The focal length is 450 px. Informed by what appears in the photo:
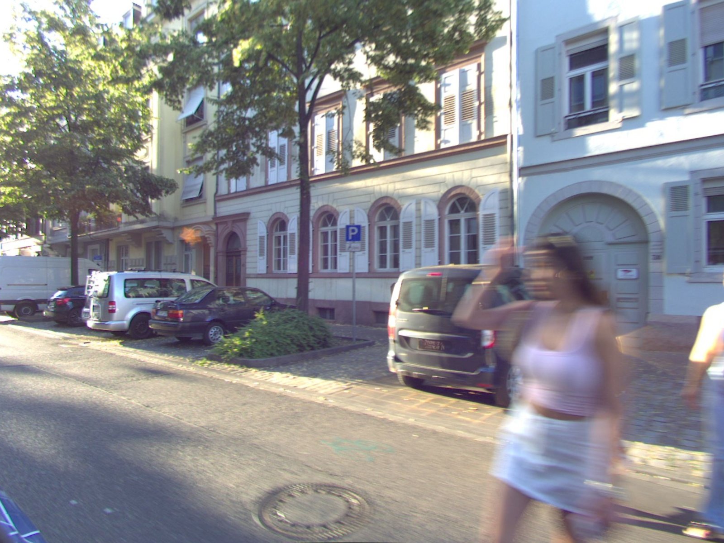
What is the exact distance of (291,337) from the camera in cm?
926

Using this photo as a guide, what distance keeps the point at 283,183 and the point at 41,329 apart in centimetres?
982

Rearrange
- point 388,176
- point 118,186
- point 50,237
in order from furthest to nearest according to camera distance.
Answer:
point 50,237
point 118,186
point 388,176

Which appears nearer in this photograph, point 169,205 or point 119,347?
point 119,347

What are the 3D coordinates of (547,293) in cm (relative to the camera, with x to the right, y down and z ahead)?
(76, 9, 187)

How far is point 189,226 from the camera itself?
22.1 metres

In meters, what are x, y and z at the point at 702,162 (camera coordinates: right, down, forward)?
(7.00, -2.18, 9.46)

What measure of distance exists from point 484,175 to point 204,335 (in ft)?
27.5

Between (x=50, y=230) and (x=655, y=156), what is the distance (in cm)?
4115

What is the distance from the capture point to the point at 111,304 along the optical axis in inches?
457

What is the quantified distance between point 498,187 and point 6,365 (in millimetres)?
11776

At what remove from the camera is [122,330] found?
38.9 feet

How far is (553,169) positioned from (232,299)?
880cm

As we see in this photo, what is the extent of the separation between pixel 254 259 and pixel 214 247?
2.98 m

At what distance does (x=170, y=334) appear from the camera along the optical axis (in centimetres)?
1038

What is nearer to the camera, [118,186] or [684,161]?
[684,161]

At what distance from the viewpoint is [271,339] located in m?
8.90

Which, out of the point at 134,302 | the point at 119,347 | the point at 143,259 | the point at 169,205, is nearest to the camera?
the point at 119,347

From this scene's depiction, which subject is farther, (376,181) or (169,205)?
(169,205)

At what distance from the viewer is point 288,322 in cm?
968

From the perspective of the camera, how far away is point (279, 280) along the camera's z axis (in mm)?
17843

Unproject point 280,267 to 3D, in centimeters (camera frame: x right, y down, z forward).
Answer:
(-343, -17, 1891)

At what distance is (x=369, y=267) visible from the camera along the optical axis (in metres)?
15.0
